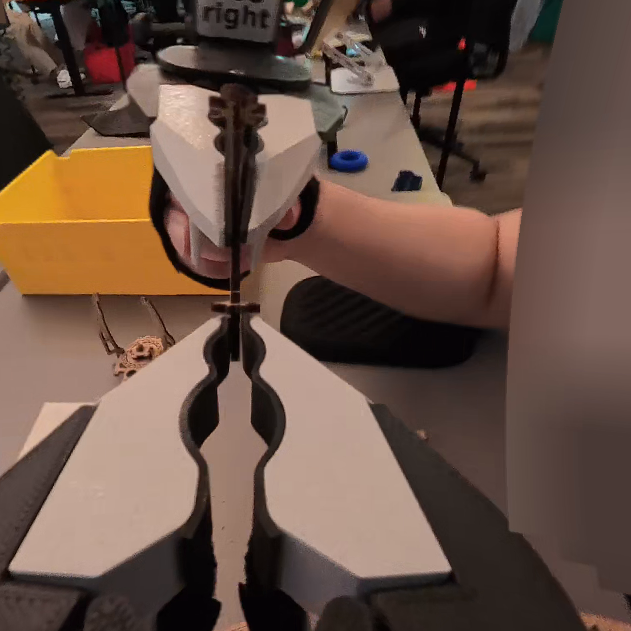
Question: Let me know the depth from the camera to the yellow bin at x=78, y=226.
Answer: The depth is 17.8 in.

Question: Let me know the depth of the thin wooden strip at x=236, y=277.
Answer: The depth is 5.4 in.

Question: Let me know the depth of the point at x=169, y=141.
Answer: The depth is 6.1 in.

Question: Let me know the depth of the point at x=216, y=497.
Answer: The depth is 12.9 in.

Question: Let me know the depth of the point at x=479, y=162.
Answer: The depth is 105.5 in.

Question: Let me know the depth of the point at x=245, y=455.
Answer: The depth is 14.1 in.

